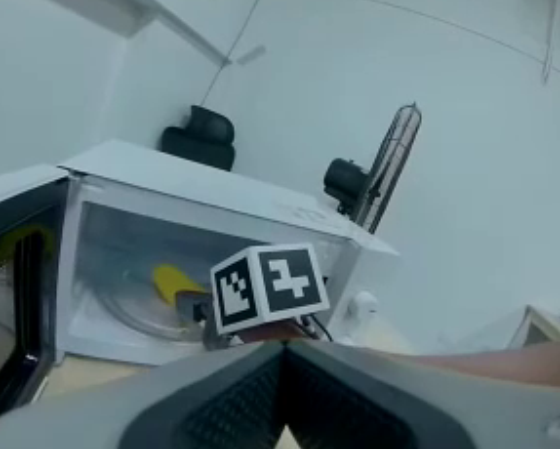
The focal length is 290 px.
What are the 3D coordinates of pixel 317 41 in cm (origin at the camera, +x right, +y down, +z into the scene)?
(21.9, -106.2, 152.5)

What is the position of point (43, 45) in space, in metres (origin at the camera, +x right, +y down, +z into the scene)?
(-0.808, -0.593, 0.734)

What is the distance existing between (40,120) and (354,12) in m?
1.682

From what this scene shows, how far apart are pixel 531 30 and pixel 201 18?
187.2 cm

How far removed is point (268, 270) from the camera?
24.3 centimetres

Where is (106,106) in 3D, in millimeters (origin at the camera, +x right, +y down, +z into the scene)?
(-748, -498, 1094)

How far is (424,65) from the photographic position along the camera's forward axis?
1.399 m

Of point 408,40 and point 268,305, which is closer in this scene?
point 268,305

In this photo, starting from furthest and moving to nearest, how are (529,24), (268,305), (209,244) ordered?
(529,24) → (209,244) → (268,305)

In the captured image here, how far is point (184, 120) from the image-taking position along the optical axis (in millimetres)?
1507

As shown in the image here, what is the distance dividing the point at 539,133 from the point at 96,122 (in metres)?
2.277

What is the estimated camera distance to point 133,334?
1.173 ft

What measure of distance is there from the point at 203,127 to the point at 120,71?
1.727ft

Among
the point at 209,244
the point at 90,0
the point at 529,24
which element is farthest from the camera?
the point at 529,24

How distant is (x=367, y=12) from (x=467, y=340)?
6.705 ft

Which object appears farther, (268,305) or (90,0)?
(90,0)

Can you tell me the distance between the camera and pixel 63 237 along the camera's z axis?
262mm

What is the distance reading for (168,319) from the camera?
420 mm

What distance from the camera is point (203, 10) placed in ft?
3.875

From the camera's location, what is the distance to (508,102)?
4.316 ft

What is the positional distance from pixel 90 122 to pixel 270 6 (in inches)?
50.28

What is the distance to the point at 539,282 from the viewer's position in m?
1.419

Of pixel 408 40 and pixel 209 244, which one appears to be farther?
pixel 408 40
